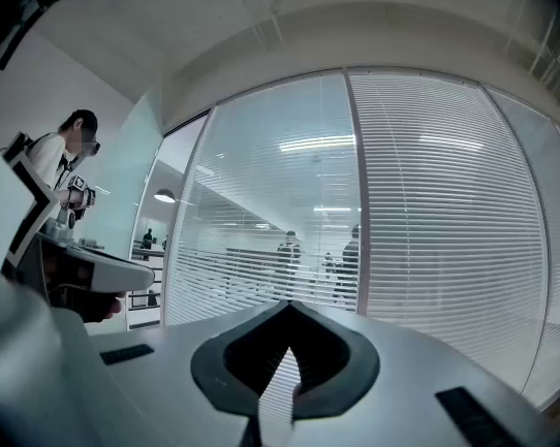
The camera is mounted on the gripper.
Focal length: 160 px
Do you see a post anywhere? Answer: Yes
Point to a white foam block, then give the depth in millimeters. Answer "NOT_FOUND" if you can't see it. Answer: NOT_FOUND
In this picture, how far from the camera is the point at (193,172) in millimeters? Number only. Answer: 939
